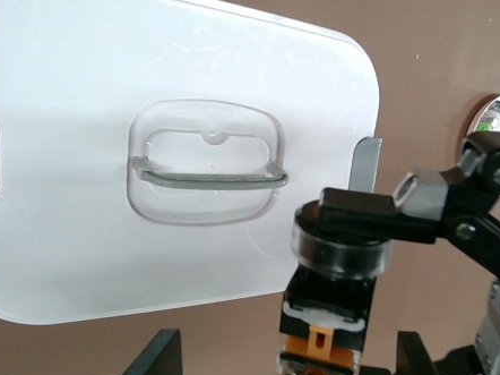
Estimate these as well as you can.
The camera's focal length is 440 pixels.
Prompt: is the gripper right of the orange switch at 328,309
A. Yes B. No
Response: B

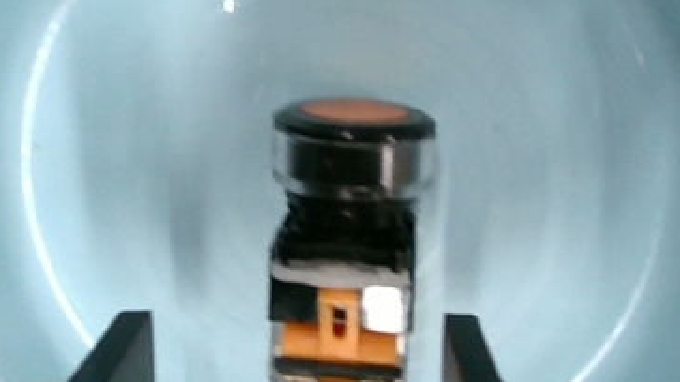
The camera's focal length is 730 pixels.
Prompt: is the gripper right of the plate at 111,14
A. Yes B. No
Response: A

